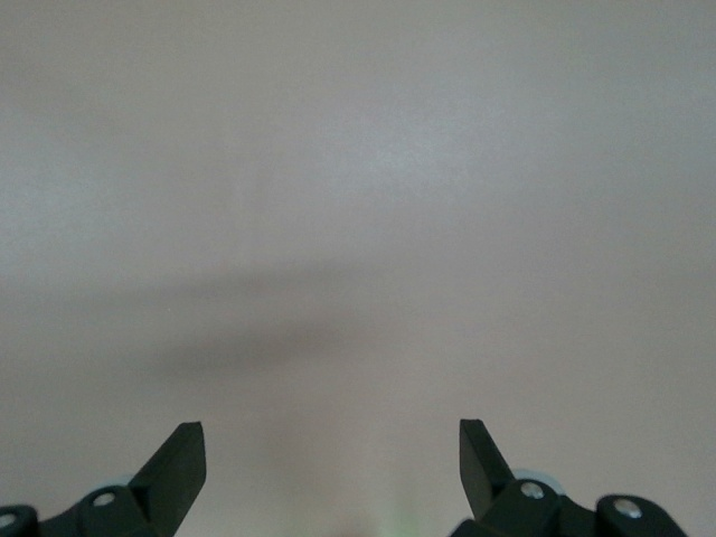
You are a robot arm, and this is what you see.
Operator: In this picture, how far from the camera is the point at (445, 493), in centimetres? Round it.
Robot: 68cm
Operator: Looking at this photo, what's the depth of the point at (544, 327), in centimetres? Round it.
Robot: 64cm
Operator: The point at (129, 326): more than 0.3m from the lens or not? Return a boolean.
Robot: true
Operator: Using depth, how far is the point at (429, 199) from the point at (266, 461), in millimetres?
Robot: 467mm
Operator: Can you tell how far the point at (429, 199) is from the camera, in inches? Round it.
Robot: 24in
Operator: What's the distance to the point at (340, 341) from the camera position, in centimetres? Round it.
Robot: 64cm
